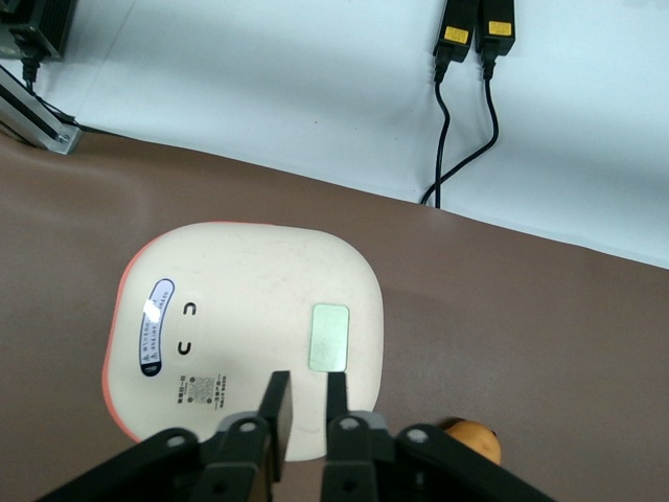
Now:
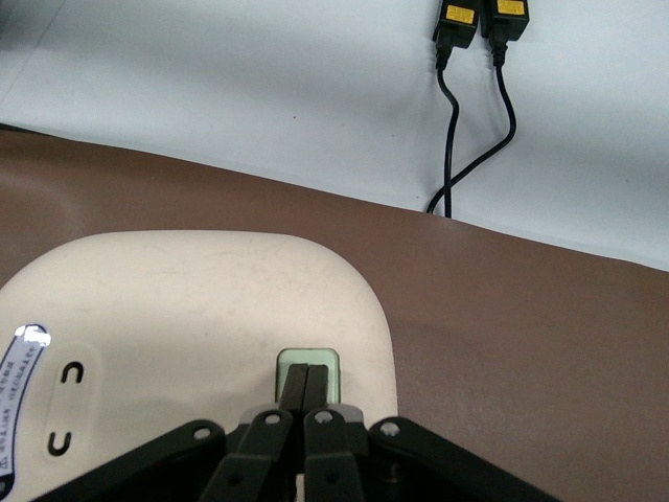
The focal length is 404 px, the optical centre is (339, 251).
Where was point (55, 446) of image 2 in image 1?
[182, 349]
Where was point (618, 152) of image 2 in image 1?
[583, 155]
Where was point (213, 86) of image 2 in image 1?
[249, 94]
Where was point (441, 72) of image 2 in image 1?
[438, 85]
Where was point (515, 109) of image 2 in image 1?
[499, 117]
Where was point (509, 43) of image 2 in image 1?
[498, 59]
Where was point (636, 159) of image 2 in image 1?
[597, 161]
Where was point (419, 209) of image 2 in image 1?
[415, 201]
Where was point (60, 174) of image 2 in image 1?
[131, 168]
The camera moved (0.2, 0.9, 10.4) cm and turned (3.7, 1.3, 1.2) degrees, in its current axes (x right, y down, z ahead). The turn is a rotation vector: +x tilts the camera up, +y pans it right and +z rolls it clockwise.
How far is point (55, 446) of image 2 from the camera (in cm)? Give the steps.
Same point in image 1: (182, 349)
Lens distortion: small
With the camera's turn undone = (182, 349) rotated by (-3.7, -1.3, -1.2) degrees = (171, 382)
Disparity in x = 171 - 55 = 116 px
Pixels from centre = 171 - 339 = -168 px
Depth = (focal length * move right - pixels from centre * move ahead) / disparity = (404 * 0.2 - (-168) * 10.4) / 116 = (80.8 - (-1747.2)) / 116 = 1828 / 116 = 15.8 cm
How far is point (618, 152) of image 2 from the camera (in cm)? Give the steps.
Same point in image 1: (583, 155)
Lens distortion: small
With the camera's turn undone = (583, 155) rotated by (-3.7, -1.3, -1.2) degrees = (566, 178)
Disparity in x = 566 - 618 = -52 px
Pixels from centre = 566 - 339 = 227 px
Depth = (focal length * move right - pixels from centre * move ahead) / disparity = (404 * 0.2 - 227 * 10.4) / (-52) = (80.8 - 2360.8) / (-52) = -2280 / (-52) = 43.8 cm
